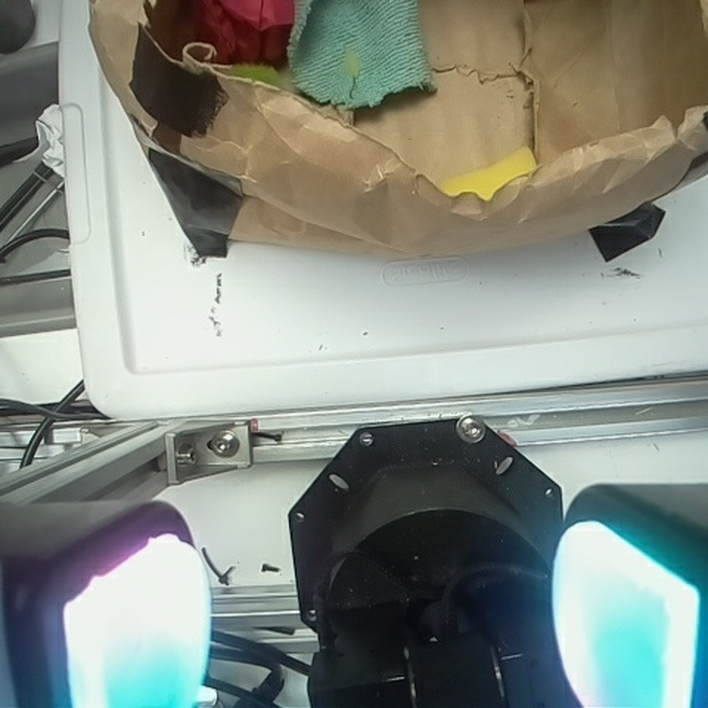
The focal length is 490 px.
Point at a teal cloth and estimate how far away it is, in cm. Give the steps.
Pixel: (357, 52)
Opposite edges: (288, 55), (425, 55)
Size in pixels = 425 - 288 = 137 px
True size: about 7.3 cm
Distance from the camera = focal length * true size / size in pixels = 490 * 7.3 / 137 = 26.1 cm
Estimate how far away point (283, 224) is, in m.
0.222
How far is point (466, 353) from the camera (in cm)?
28.6
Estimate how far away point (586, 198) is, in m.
0.160
